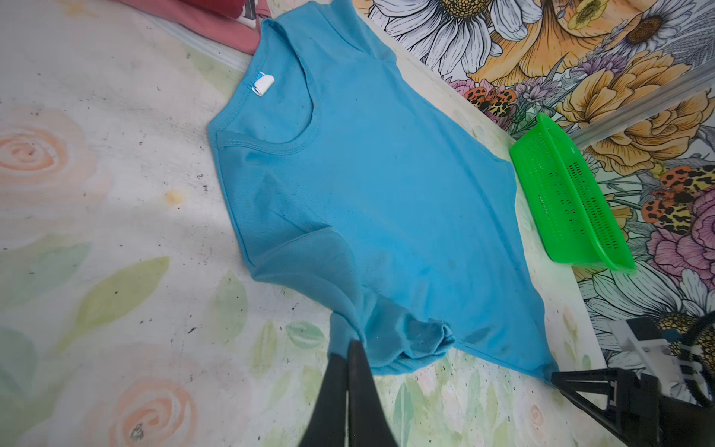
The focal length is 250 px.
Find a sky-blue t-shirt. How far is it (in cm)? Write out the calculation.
Position in the image: (386, 194)
Edge pixels: (242, 79), (537, 377)
Size in pixels = √((537 - 242)² + (377 - 79)²) = 419 px
Actual size ≈ 54.6 cm
Depth = focal length × actual size / size in pixels = 250 × 54.6 / 419 = 32.6 cm
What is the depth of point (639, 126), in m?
0.664
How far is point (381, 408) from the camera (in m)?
0.065
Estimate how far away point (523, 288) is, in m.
0.449
